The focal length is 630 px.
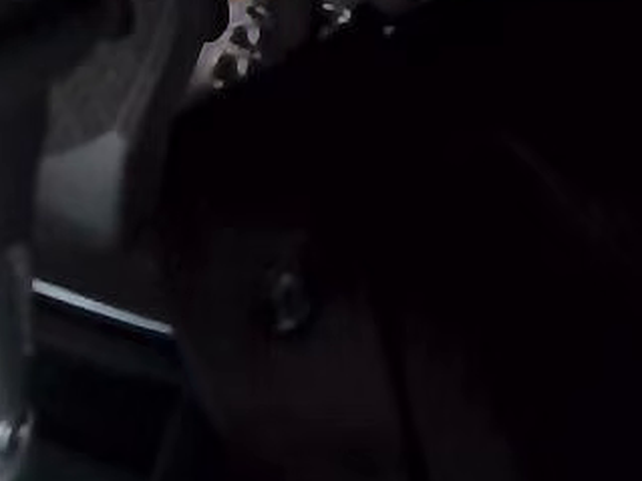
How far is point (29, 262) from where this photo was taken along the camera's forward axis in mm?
75

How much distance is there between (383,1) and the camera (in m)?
0.138

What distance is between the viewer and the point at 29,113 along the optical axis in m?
0.059

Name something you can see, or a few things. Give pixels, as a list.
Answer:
- black garment (409, 282)

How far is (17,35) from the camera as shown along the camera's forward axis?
0.053 meters

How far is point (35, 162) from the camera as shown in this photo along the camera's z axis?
0.217ft

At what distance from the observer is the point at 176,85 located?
0.494 ft
